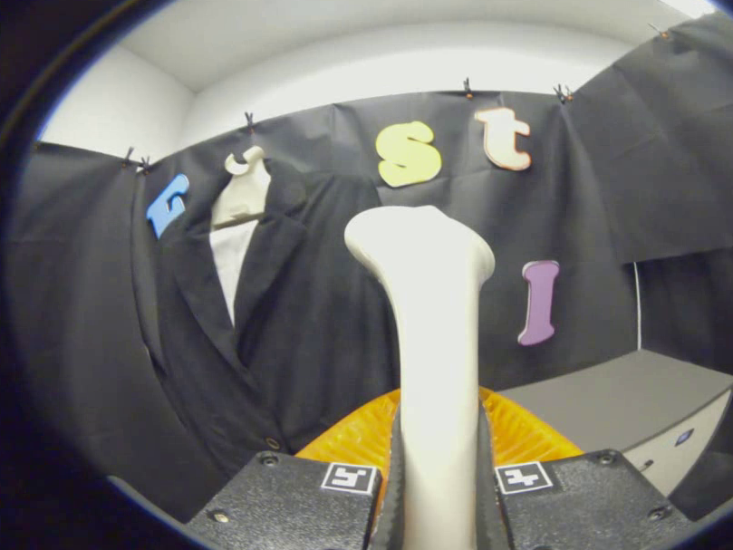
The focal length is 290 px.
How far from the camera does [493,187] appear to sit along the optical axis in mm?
777

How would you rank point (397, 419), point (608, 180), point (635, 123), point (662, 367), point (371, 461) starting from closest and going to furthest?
point (371, 461), point (397, 419), point (662, 367), point (635, 123), point (608, 180)

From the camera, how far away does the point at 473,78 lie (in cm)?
81.5

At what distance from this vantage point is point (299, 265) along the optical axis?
1.231 ft

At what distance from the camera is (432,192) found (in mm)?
813

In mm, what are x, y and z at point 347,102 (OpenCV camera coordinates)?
(-117, -699, 878)

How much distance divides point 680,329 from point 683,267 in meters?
0.227

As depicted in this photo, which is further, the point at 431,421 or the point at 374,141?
the point at 374,141

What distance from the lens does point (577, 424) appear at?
0.309 metres

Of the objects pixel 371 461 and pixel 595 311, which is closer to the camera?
pixel 371 461

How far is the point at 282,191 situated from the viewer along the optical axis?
39.2 cm

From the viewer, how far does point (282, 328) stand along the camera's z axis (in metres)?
0.363

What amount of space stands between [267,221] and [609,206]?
0.960 metres

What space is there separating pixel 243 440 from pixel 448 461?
1.271ft

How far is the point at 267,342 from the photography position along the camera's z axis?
36.1 centimetres

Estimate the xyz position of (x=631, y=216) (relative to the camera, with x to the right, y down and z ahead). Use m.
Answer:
(0.766, -0.212, 0.583)

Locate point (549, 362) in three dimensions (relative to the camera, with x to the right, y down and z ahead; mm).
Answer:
(582, 343, 781)

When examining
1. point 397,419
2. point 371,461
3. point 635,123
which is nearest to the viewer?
point 371,461

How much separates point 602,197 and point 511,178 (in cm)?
33.3

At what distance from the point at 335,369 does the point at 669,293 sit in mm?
943

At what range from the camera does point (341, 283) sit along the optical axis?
0.370 metres

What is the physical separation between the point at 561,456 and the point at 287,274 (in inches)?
14.13

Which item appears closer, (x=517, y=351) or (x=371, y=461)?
(x=371, y=461)
